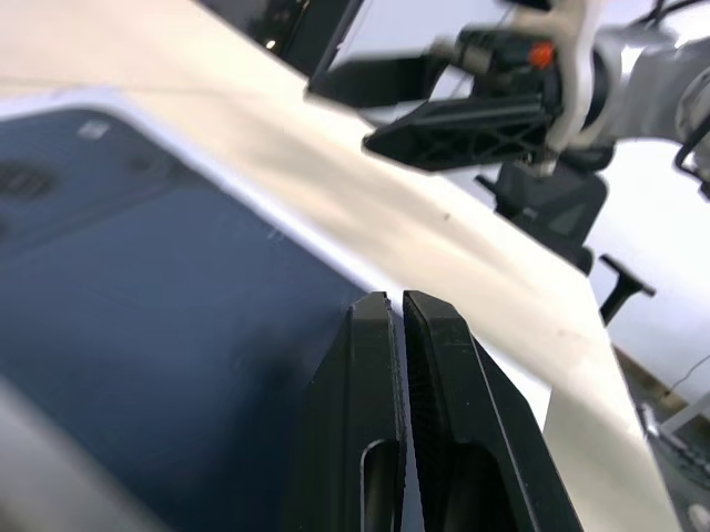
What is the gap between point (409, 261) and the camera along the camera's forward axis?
0.318 metres

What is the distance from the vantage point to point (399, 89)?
0.231 m

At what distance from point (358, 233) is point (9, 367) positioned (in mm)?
240

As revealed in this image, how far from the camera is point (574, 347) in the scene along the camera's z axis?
34.9 centimetres

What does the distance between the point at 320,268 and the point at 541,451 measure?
0.331 ft

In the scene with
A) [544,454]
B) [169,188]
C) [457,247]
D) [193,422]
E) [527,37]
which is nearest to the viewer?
[544,454]

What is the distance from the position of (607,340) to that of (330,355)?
398mm

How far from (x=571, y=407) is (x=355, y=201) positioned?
0.694 feet

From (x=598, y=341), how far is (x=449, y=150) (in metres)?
0.295

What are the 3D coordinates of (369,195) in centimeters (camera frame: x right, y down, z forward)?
(1.1, -6.7, 38.1)

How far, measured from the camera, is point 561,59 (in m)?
0.189

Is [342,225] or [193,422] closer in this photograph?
[193,422]

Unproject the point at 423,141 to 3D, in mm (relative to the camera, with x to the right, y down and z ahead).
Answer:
(26, -51, 169)

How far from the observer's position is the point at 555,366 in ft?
0.999

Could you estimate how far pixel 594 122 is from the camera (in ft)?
0.759

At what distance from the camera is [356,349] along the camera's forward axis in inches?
2.84

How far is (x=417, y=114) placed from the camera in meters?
0.171

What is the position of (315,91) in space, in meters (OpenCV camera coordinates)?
(-0.021, -0.091, 0.217)

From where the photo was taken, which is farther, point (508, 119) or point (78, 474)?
point (508, 119)

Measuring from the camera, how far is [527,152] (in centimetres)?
18.5

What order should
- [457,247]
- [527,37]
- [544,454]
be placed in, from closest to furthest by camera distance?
[544,454] < [527,37] < [457,247]

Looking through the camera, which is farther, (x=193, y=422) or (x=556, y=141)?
(x=556, y=141)

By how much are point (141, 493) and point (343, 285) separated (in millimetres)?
84
